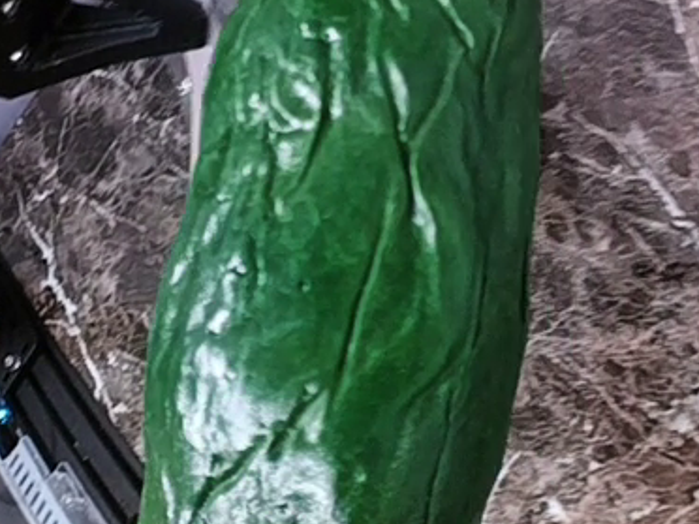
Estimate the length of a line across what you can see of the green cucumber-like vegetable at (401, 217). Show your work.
Actual size ≈ 3.6 cm
Edges: (190, 201), (531, 228)
Size in the image = √((531 − 190)² + (228 − 201)²) = 342 px
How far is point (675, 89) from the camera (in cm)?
33.8
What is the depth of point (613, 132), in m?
0.351
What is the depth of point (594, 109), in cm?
36.2
